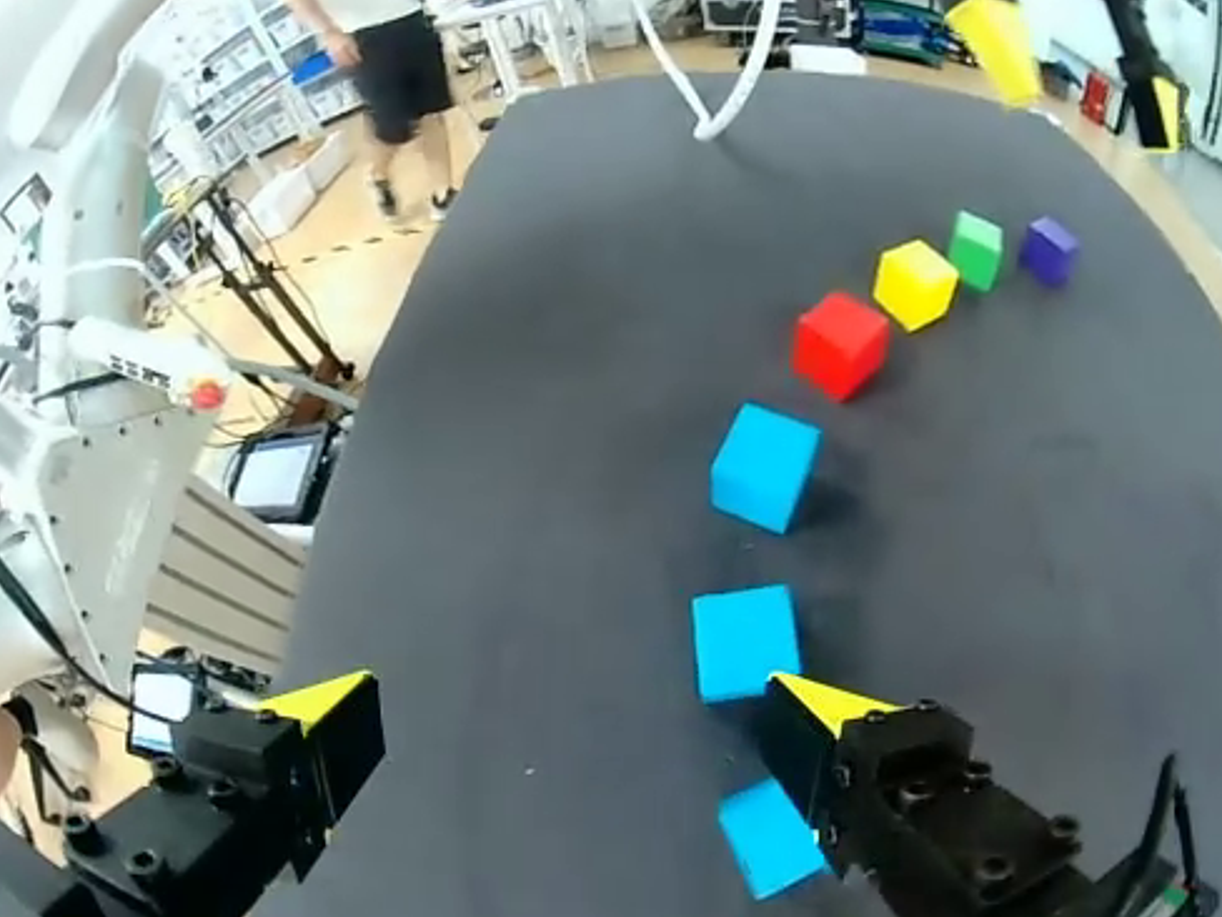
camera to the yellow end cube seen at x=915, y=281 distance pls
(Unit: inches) Its depth is about 8 in.
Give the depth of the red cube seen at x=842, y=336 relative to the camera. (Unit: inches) That's 7 in.
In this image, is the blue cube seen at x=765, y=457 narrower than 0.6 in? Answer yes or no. no
